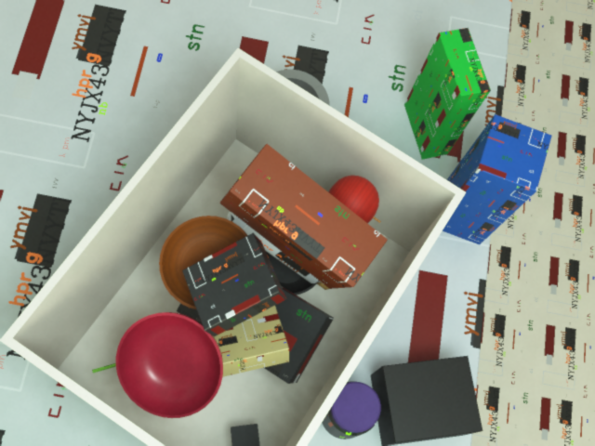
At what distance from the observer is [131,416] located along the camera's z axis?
947 mm

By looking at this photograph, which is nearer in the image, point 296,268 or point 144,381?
point 144,381

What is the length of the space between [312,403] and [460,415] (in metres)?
0.180

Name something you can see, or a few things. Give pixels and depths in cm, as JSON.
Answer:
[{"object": "jar", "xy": [352, 412], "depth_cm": 88.2}, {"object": "box", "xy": [303, 220], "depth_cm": 80.6}]

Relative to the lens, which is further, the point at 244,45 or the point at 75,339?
the point at 244,45

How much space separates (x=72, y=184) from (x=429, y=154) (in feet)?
1.592

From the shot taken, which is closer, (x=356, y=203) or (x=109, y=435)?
(x=356, y=203)

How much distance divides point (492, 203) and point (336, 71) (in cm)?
32.8

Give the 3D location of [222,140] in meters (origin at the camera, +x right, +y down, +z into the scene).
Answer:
(-0.098, -0.107, 1.020)

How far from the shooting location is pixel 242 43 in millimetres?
1131

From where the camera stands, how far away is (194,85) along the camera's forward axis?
1.102 m

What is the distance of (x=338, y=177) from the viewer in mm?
984

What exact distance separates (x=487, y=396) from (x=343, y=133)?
39.90 inches

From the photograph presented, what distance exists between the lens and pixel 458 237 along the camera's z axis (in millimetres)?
1066

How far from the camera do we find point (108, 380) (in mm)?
958

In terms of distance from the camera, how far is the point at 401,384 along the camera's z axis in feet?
2.999

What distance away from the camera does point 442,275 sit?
3.430ft

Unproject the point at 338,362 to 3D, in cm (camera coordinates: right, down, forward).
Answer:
(5.2, 17.7, 98.7)
